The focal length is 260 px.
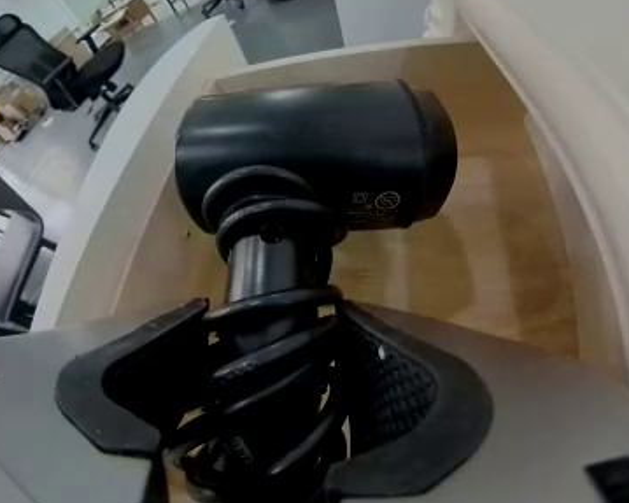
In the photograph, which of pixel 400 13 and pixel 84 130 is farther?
pixel 84 130

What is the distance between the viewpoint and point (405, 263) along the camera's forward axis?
0.565 ft

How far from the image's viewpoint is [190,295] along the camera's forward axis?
0.548 feet

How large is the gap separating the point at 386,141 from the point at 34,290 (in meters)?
1.918

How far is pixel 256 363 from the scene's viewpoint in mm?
85

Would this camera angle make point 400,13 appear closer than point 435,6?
No

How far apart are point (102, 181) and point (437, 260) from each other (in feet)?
0.670

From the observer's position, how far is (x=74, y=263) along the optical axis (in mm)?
98

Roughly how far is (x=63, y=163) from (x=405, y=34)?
2.456 meters

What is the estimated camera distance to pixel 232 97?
96 mm

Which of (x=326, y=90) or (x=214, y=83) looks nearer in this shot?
(x=326, y=90)

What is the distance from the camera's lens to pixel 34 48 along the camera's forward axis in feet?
2.379

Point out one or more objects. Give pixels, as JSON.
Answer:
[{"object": "black cord", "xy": [254, 437]}]

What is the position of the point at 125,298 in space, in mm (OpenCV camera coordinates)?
(-96, 30, 121)

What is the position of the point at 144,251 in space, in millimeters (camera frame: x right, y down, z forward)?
(-92, 4, 130)

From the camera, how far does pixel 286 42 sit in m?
1.298

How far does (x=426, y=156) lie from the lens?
0.103 metres

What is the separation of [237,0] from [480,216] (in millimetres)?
2690
